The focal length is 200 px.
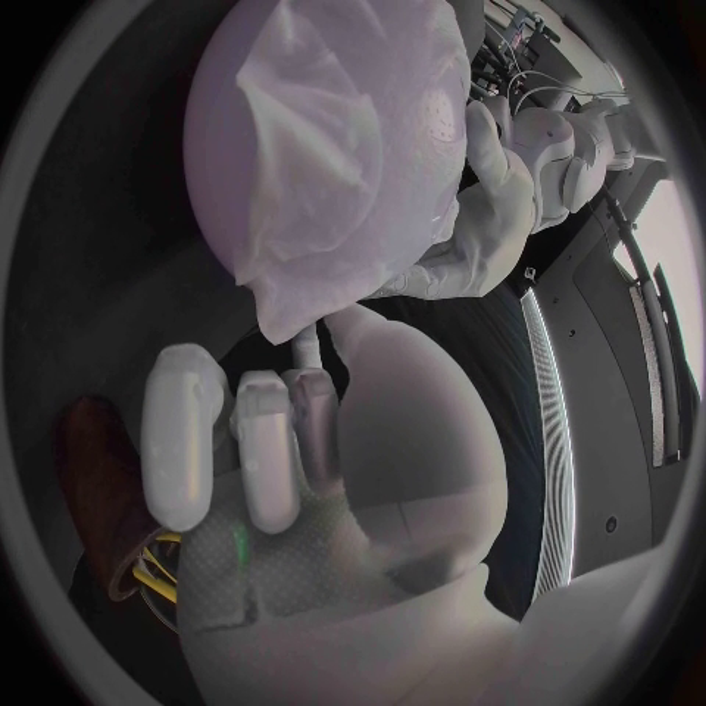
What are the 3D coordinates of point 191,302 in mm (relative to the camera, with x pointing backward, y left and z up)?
(-150, 143, 37)

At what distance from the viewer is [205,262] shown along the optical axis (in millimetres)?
143

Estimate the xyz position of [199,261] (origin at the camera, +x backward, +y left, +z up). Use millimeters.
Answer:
(-136, 125, 62)

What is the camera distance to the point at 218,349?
8.67 inches

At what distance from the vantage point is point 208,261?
0.14 meters

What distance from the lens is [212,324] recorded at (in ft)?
0.63

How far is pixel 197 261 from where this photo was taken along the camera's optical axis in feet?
0.44

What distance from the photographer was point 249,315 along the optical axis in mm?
245

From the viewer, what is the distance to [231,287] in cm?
18.9

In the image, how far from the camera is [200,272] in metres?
0.14
